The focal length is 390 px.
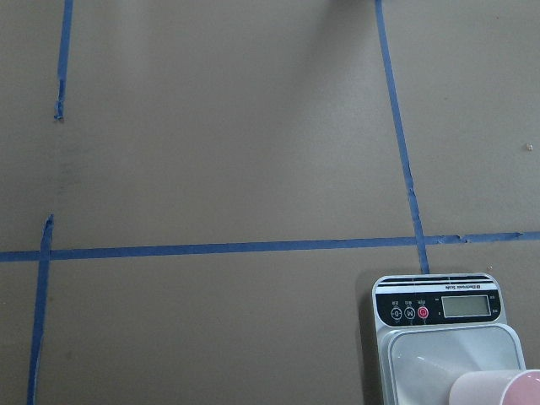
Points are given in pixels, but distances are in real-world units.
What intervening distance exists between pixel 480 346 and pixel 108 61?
512 mm

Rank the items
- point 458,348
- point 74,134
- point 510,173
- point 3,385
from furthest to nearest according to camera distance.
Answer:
point 510,173 → point 74,134 → point 458,348 → point 3,385

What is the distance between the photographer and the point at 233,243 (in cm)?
42.0

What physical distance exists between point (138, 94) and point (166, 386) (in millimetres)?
314

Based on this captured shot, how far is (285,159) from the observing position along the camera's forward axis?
1.497 feet

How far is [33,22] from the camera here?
1.497ft

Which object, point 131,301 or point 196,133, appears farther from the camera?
point 196,133

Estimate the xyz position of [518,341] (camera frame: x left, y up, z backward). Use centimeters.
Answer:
(-25.6, -14.1, -40.3)

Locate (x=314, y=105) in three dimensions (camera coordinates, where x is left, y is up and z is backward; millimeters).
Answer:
(-54, 123, -482)

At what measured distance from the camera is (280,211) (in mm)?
438

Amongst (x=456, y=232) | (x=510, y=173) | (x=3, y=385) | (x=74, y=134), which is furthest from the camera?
(x=510, y=173)

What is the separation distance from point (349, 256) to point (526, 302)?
0.706ft

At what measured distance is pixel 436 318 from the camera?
410mm

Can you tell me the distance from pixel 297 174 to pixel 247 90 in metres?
0.120

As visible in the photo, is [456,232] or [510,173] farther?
[510,173]

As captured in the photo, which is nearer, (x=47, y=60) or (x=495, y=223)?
(x=47, y=60)

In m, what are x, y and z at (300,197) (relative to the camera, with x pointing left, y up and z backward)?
(-0.035, 0.009, -0.446)

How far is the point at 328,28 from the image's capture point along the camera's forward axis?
1.697ft

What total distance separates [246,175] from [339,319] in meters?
0.186

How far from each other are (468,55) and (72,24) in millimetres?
514

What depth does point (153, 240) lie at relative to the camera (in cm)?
40.8

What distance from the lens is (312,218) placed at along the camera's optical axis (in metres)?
0.441

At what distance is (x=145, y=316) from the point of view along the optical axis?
1.269ft
